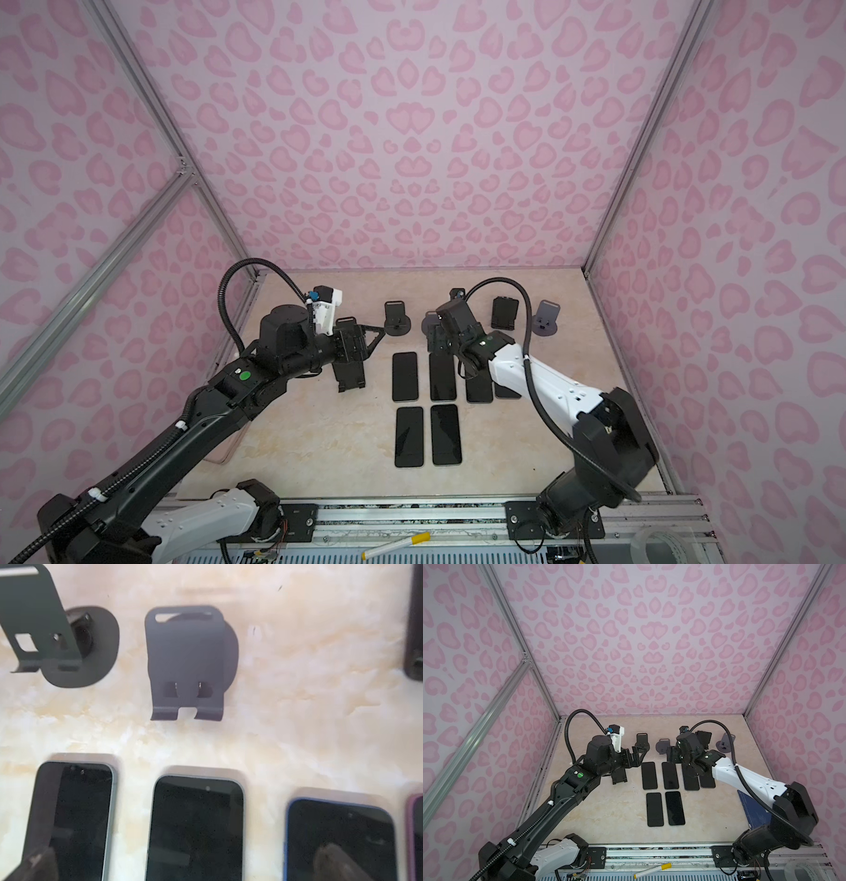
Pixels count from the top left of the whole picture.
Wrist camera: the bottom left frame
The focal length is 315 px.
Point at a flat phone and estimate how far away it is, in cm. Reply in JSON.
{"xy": [193, 866], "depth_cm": 23.0}
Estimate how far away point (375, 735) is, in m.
0.242
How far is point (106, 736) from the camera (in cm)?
27.8
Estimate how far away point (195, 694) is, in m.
0.251
